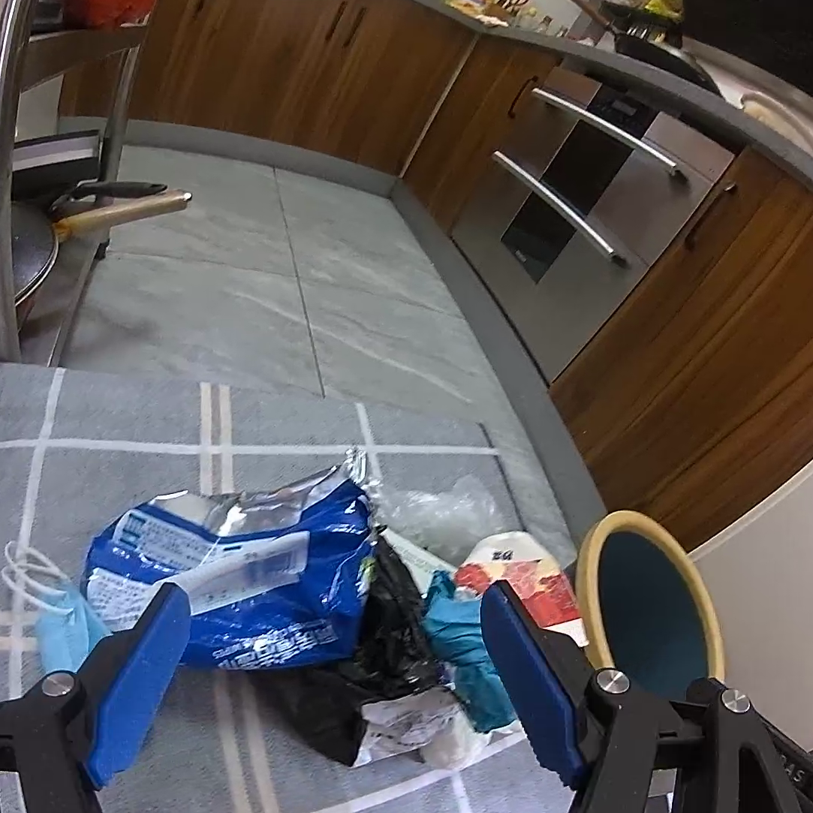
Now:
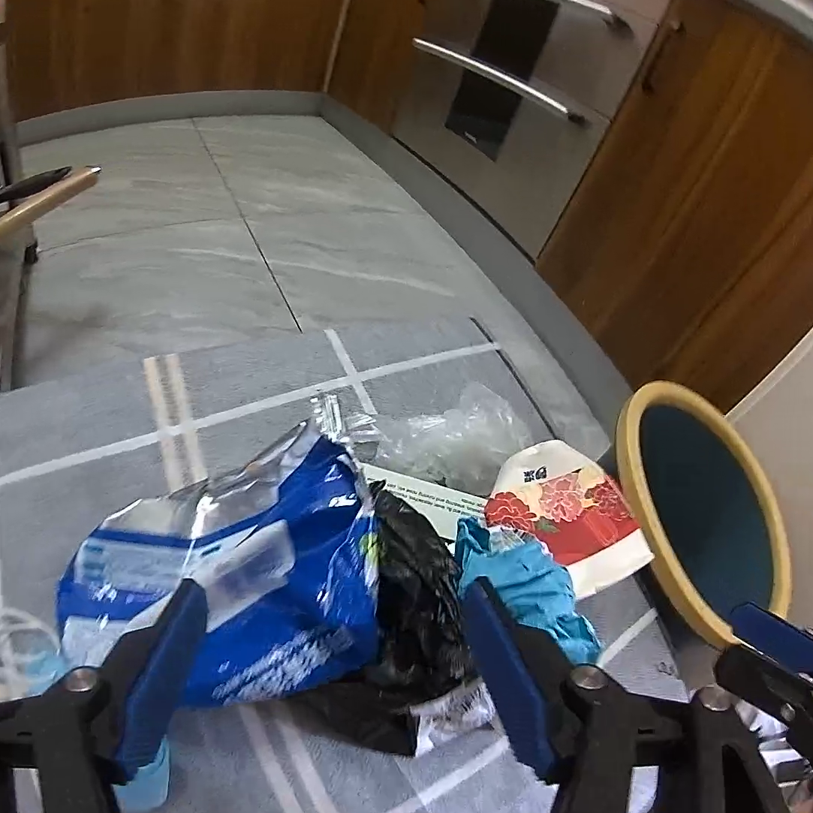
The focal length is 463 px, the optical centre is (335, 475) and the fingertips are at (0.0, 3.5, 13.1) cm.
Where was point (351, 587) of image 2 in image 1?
[348, 591]
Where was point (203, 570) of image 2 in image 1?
[225, 559]
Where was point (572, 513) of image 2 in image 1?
[525, 593]
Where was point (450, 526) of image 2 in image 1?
[425, 579]
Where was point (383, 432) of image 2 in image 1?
[385, 497]
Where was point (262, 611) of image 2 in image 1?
[267, 600]
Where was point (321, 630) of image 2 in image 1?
[312, 626]
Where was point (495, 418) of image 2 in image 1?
[479, 506]
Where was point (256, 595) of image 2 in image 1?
[266, 587]
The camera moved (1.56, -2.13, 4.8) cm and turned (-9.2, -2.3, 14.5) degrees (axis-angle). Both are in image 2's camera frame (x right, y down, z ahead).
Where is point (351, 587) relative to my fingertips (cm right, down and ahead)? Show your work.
Match in image 1: (348, 591)
Lens distortion: small
Without the rotation = (348, 591) rotated by (9.2, 2.3, -14.5) degrees = (385, 506)
Shift in y = 506 − 587 = -81 px
Pixels from centre = 506 − 475 = 31 px
Depth = (focal length × move down − pixels from centre × move ahead) / shift = (463 × (-2.13) − 31 × 4.8) / (-81) = (-986.19 − 148.8) / (-81) = -1134.99 / (-81) = 14.0 cm
Right of the camera = (x − centre x) × depth / focal length = (351 − 335) × 14.0 / 463 = 0.5 cm
Down from the camera = (y − centre y) × depth / focal length = (587 − 475) × 14.0 / 463 = 3.4 cm
From the fingertips = (right, down, depth) − fingertips = (0.5, 3.4, 14.0) − (0.0, 3.5, 13.1) = (0.5, -0.1, 0.9) cm
Would closing now pinch that exact spot? maybe
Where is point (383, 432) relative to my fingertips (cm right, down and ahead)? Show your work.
Match in image 1: (385, 497)
Lens distortion: small
Without the rotation = (385, 497) rotated by (9.2, 2.3, -14.5) degrees = (399, 407)
Shift in y = 407 − 432 = -25 px
Pixels from centre = 407 − 475 = -68 px
Depth = (focal length × move down − pixels from centre × move ahead) / shift = (463 × (-2.13) − (-68) × 4.8) / (-25) = (-986.19 − (-326.4)) / (-25) = -659.79 / (-25) = 26.4 cm
Right of the camera = (x − centre x) × depth / focal length = (383 − 335) × 26.4 / 463 = 2.7 cm
Down from the camera = (y − centre y) × depth / focal length = (432 − 475) × 26.4 / 463 = -2.5 cm
From the fingertips = (right, down, depth) − fingertips = (2.7, -2.5, 26.4) − (0.0, 3.5, 13.1) = (2.7, -6.0, 13.3) cm
Would closing now pinch that exact spot? no
